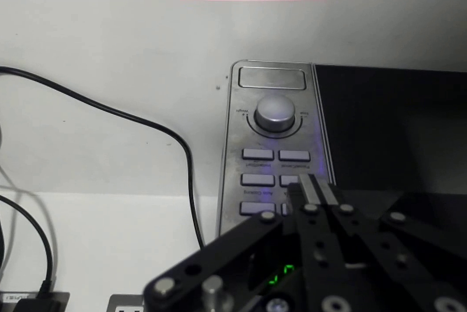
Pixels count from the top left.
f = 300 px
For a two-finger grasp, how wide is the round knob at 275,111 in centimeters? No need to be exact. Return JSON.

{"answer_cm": 3}

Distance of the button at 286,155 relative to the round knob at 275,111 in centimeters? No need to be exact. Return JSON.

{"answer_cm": 4}

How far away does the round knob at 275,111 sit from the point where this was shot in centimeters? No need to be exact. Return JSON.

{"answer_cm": 23}

